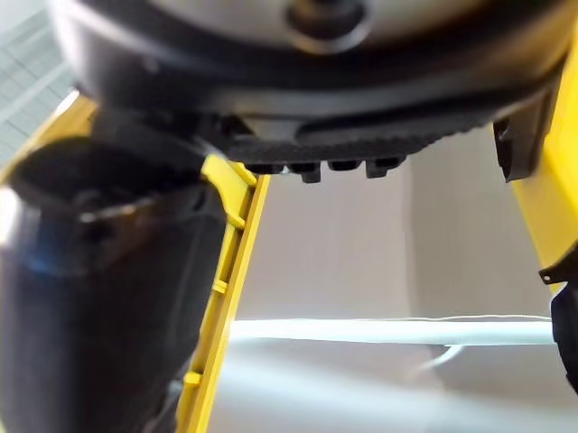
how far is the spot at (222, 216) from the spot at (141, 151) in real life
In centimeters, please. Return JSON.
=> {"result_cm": 2.4}
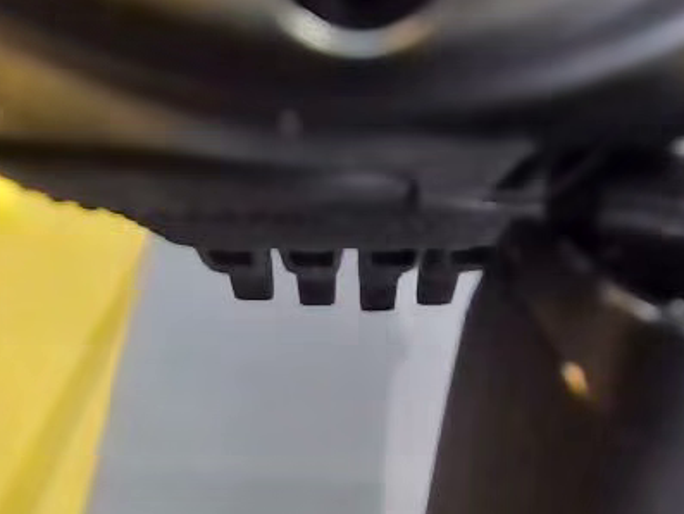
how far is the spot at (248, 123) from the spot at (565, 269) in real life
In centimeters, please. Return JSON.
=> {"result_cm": 3.0}
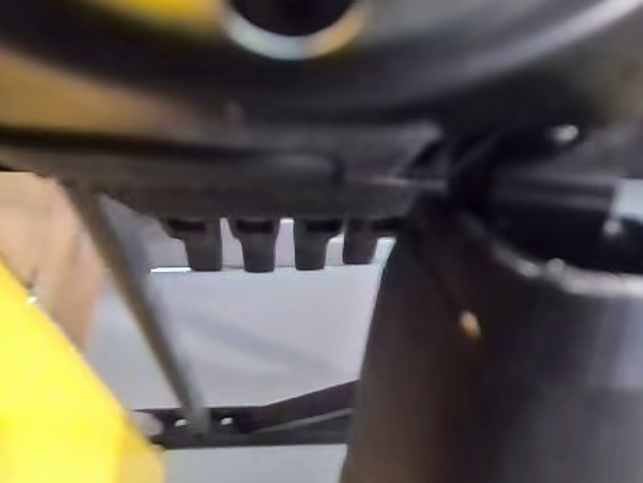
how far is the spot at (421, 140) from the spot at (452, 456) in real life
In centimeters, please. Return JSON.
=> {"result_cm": 3.7}
